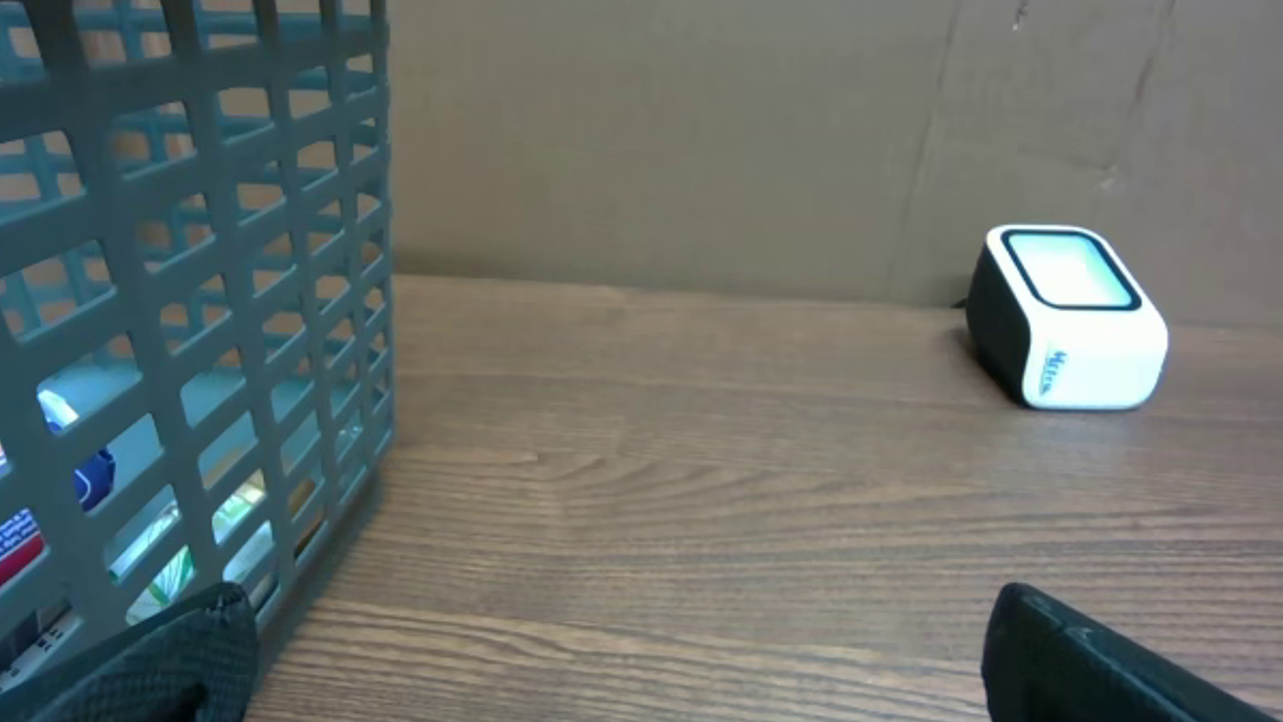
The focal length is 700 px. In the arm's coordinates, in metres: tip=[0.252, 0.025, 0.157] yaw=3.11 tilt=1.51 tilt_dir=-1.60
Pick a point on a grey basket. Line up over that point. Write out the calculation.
Grey basket: at (99, 309)
Where the gripper would land: below the picture
Error right in the picture ≈ -0.115 m
Error up in the picture ≈ 0.075 m
Picture right, in the arm's axes = (cos(yaw), sin(yaw)) = (cos(3.11), sin(3.11)) = (-1.000, 0.032)
Picture up, in the arm's axes = (-sin(yaw), cos(yaw)) = (-0.032, -1.000)
Move = error right × picture right + error up × picture up = -0.115 × (-1.000, 0.032) + 0.075 × (-0.032, -1.000) = (0.113, -0.079) m
Goal = tip + move = (0.252, 0.025) + (0.113, -0.079) = (0.365, -0.054) m
Length of the move = √(0.113² + (-0.079)²) = 0.138 m
Lined up to begin with (within 0.02 m)? 0.138 ≥ 0.02, so no
